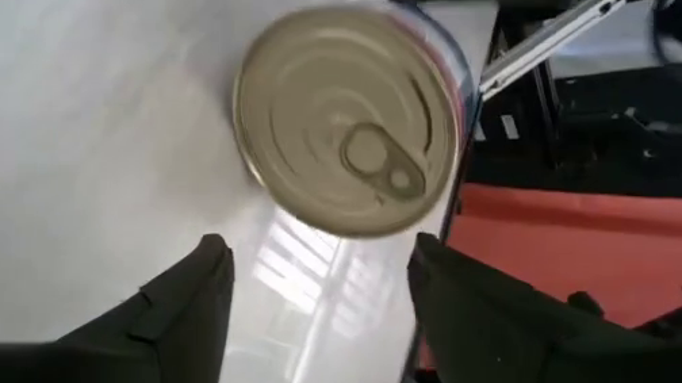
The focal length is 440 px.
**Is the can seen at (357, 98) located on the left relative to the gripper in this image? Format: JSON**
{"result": false}

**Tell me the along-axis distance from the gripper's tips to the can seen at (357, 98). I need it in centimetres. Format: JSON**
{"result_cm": 4.4}

